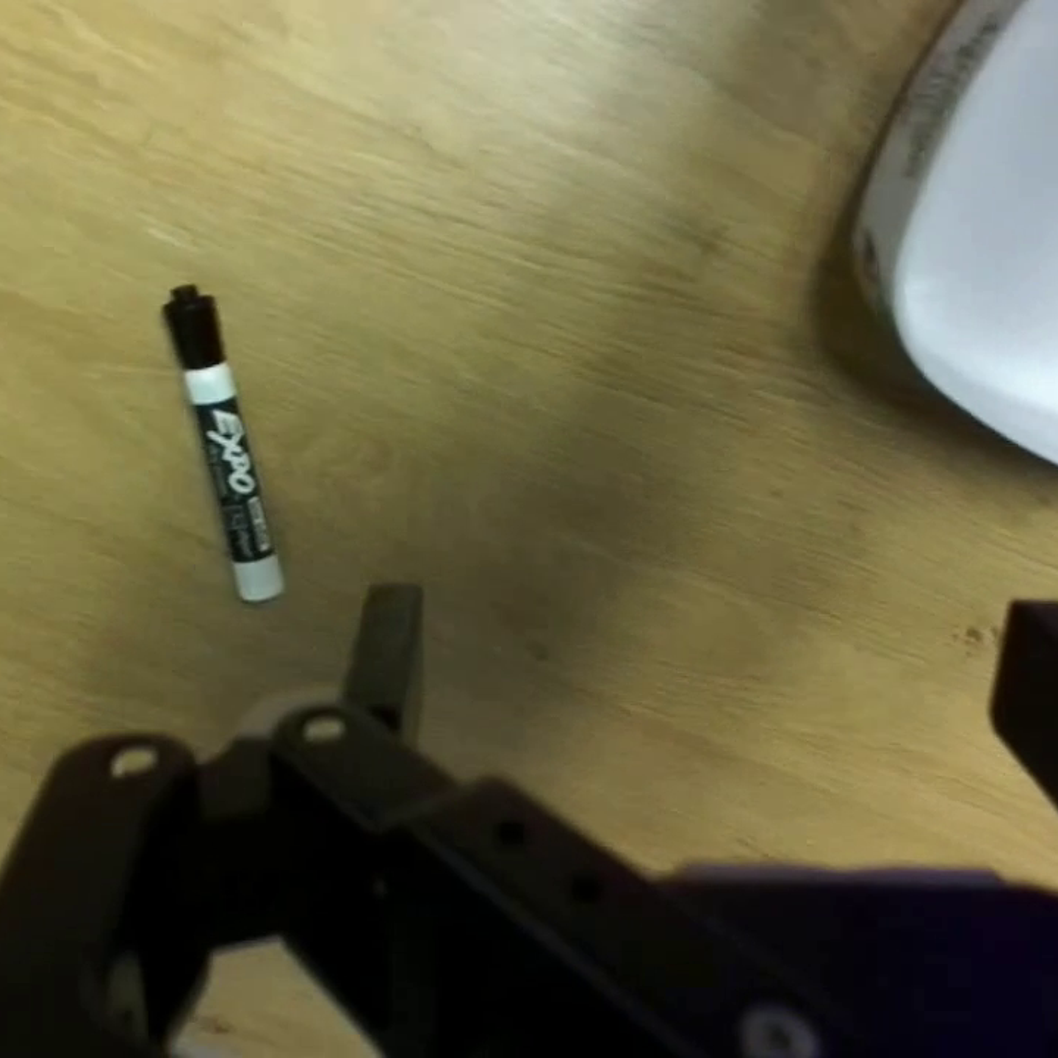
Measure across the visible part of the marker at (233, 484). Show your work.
Physical size ≈ 12.3 cm
Edge pixels: (183, 287), (263, 601)
Size in pixels = √((263 - 183)² + (601 - 287)²) = 324 px
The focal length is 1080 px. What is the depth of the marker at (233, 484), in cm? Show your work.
Distance = focal length · physical size / size in pixels = 1080 · 12.3 / 324 = 41.0 cm
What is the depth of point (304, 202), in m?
0.376
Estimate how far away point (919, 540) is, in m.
0.432
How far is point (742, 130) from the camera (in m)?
0.369
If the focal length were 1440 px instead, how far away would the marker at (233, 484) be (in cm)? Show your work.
Distance = focal length · physical size / size in pixels = 1440 · 12.3 / 324 = 54.7 cm
